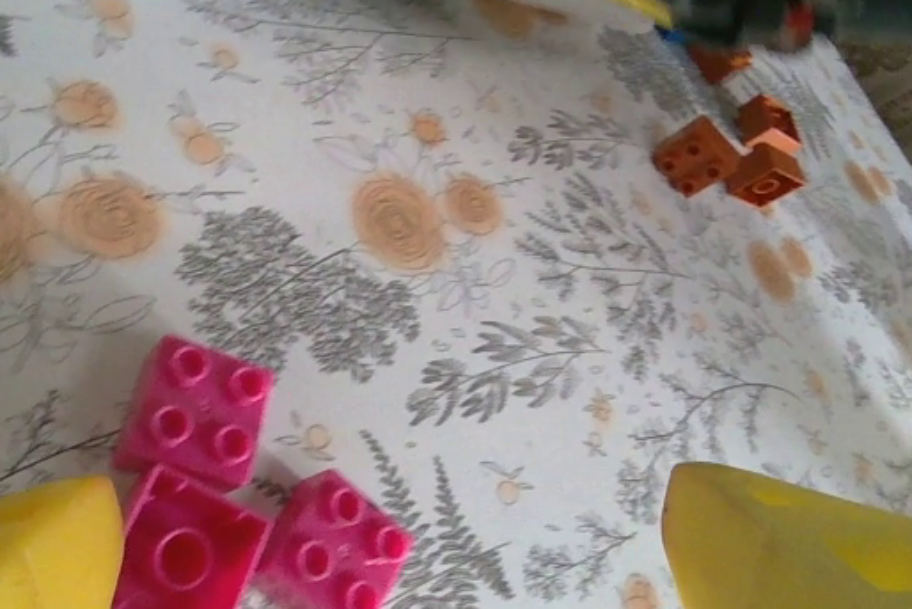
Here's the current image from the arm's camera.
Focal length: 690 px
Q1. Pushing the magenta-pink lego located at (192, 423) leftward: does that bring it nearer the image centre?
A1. no

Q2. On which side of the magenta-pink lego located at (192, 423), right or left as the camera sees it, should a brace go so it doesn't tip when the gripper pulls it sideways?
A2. right

